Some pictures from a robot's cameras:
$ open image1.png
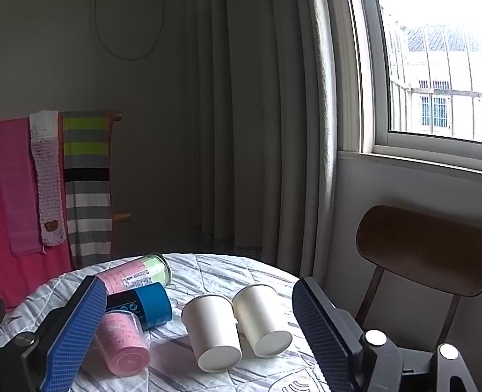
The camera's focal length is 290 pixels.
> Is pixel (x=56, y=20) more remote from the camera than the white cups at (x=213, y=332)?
yes
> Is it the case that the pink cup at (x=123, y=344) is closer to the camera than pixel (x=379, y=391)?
no
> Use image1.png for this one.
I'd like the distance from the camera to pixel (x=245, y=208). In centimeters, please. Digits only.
125.5
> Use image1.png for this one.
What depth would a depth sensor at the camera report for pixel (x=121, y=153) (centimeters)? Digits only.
140.7
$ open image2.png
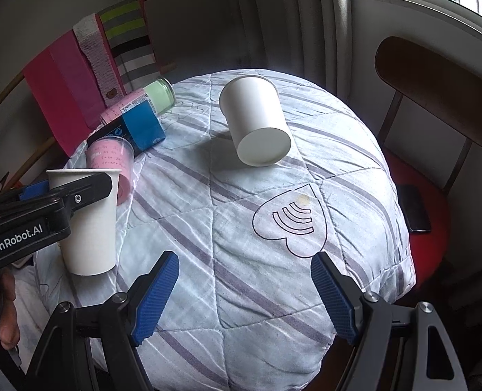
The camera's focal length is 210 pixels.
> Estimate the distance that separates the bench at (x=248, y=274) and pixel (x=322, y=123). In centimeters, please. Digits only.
20.1
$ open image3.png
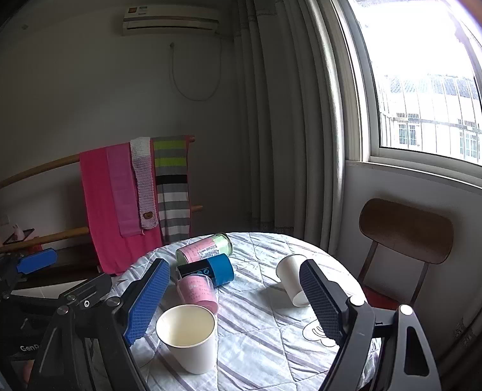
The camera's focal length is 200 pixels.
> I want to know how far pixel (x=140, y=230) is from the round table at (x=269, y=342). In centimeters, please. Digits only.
106.6
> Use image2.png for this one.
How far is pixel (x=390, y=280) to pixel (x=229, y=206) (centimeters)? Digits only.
20.1
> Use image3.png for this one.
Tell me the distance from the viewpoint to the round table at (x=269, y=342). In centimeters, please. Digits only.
22.8
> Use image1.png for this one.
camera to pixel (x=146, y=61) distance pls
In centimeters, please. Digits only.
142.3
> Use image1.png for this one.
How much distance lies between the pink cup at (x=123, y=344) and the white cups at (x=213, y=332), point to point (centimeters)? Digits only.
10.3
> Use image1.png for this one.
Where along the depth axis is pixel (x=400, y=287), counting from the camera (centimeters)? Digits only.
76.7
